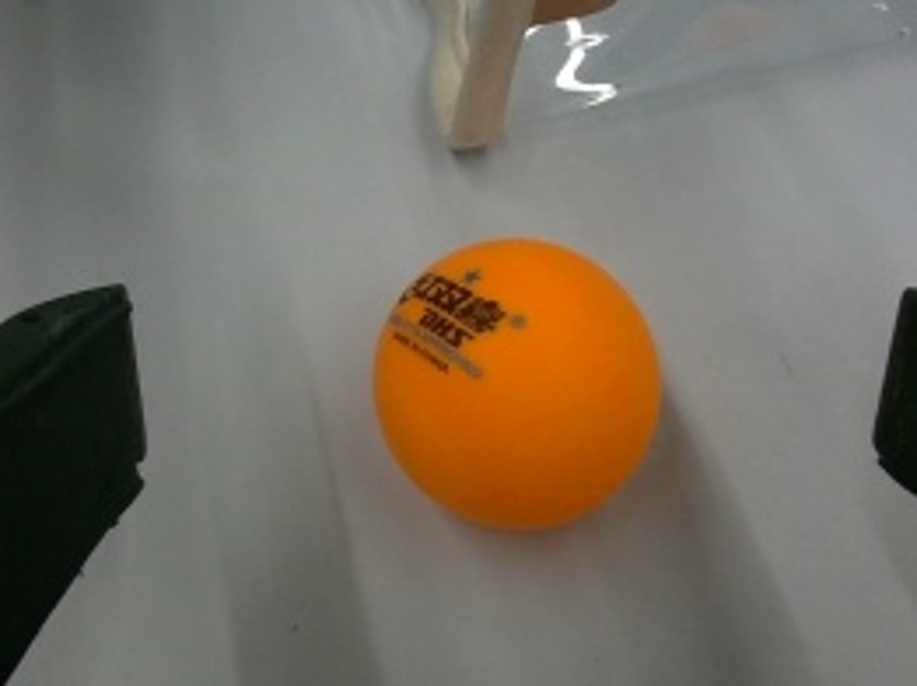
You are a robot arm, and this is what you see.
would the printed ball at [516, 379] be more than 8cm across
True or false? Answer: false
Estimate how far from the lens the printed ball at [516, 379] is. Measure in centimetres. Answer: 9.0cm from the camera.
